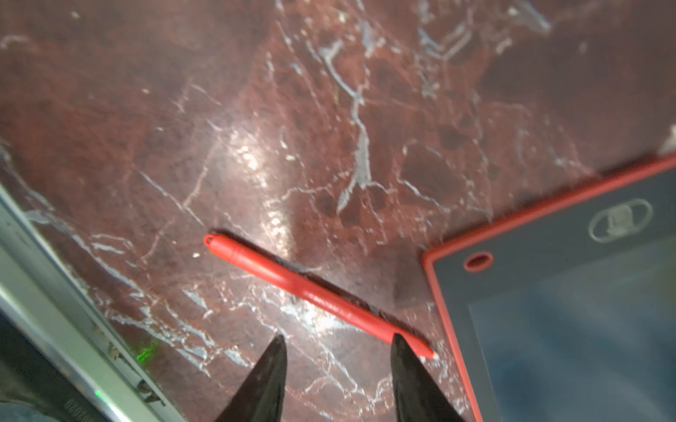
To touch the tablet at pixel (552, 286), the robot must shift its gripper 9 centimeters right, 2 centimeters up and 1 centimeter forward.
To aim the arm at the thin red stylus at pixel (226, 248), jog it 4 centimeters left and 3 centimeters up.
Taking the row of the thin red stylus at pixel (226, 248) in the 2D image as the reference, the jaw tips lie below it.
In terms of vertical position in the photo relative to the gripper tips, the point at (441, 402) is further down.
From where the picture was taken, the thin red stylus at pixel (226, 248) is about 10 centimeters away.
